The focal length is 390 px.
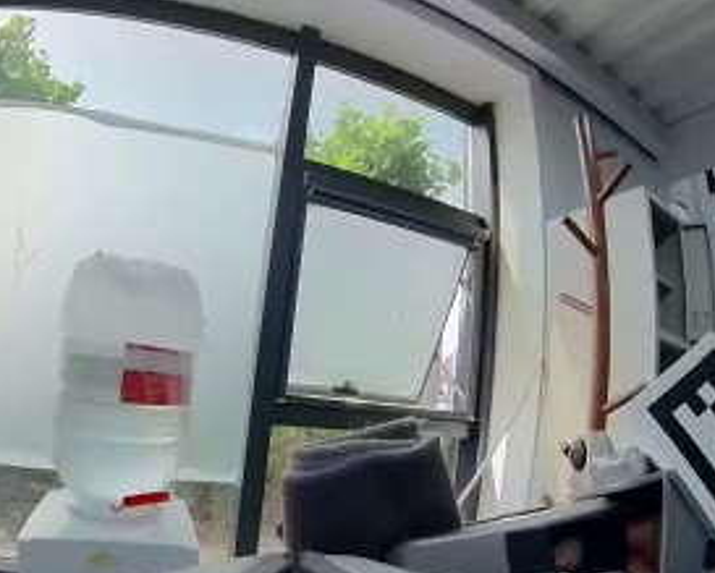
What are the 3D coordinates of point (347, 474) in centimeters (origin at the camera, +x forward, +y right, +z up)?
(16.3, -0.3, -8.3)

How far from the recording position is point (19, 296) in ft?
3.25

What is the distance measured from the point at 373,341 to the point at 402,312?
17.4 centimetres

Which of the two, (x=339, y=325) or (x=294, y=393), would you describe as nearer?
(x=294, y=393)

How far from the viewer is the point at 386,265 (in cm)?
156.5

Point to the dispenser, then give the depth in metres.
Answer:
[103,550], 0.447 metres

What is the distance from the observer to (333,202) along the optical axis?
1489mm

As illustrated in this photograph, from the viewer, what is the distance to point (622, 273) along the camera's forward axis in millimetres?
1229

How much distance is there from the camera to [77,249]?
1.10 meters

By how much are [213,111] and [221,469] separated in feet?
4.28

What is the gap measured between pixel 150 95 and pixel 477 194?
1.44 m

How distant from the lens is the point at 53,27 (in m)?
1.21

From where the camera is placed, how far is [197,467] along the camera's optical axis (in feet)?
3.68

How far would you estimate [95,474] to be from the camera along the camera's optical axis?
51.4cm

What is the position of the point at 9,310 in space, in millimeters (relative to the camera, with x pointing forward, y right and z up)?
(968, -1088, -32)

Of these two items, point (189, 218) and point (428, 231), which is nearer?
point (189, 218)

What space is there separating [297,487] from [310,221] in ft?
4.42

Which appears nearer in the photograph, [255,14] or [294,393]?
[294,393]
